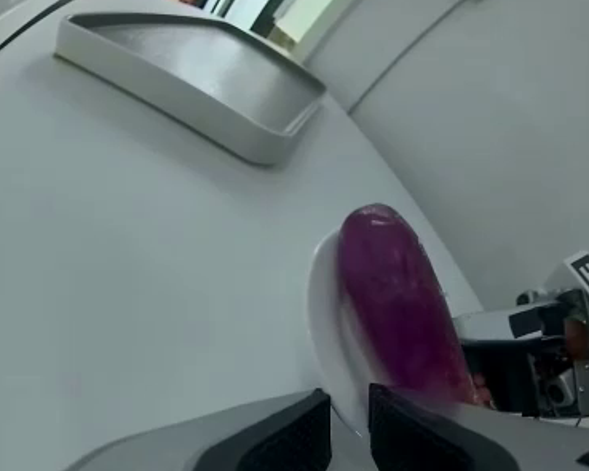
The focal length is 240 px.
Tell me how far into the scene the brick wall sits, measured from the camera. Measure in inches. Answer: I'd need a view that shows the brick wall, and this one doesn't.
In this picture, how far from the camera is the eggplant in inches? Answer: About 4in
